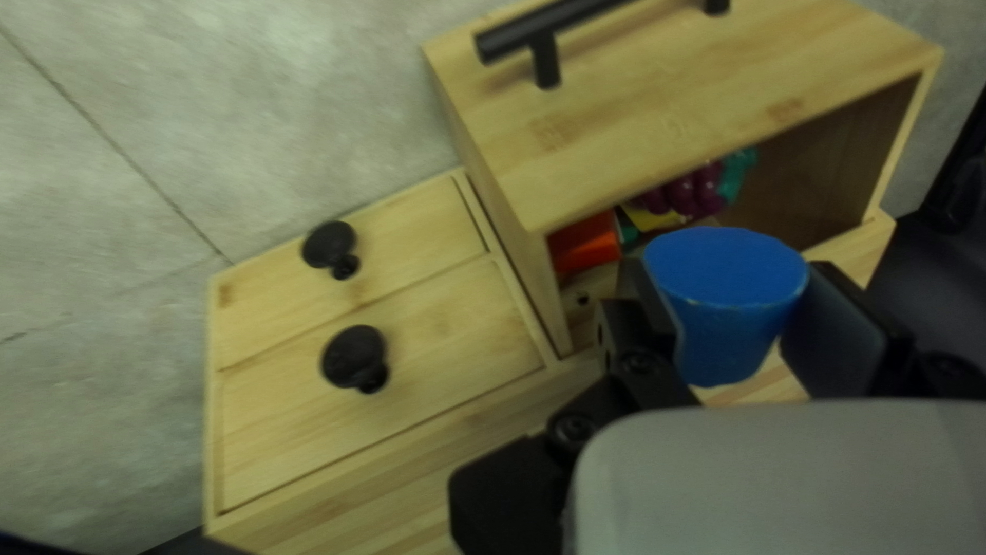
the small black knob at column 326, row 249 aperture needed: 3 cm
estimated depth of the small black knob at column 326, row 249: 29 cm
